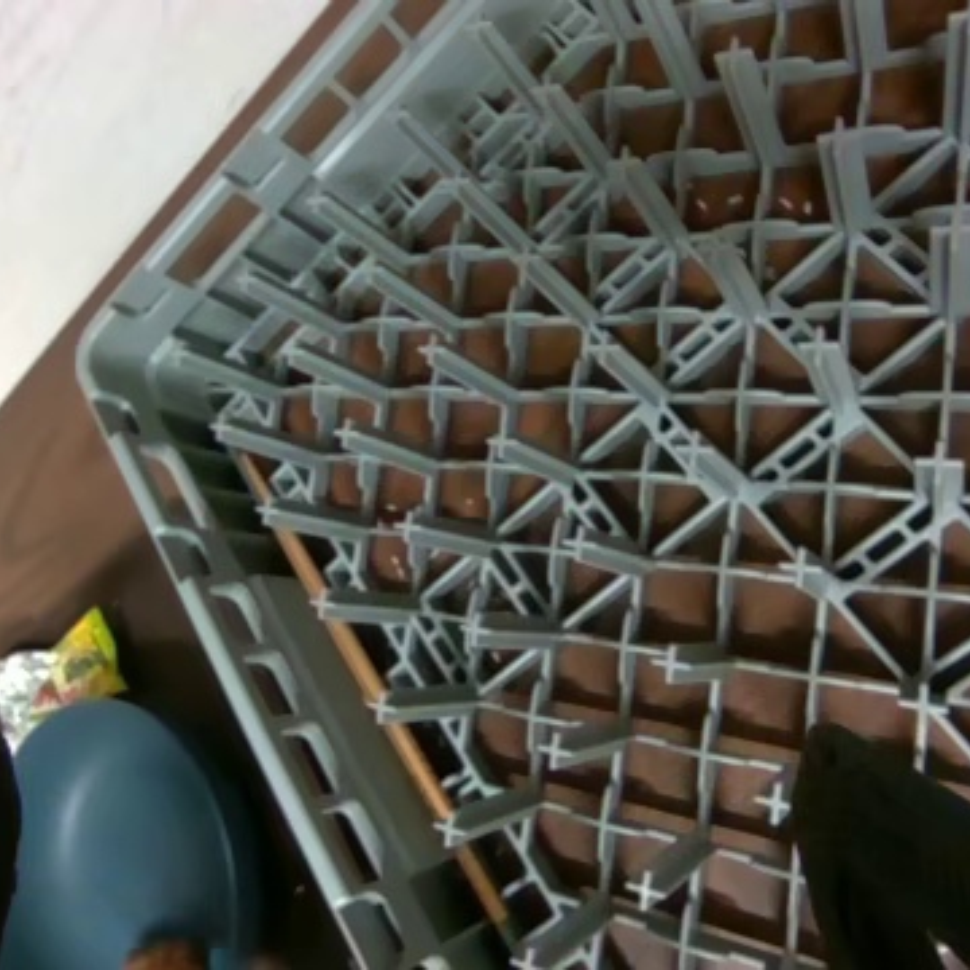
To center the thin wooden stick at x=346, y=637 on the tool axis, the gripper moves 3.6 cm to the left and 18.6 cm down.
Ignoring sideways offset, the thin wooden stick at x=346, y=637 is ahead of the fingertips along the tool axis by 30.0 cm.
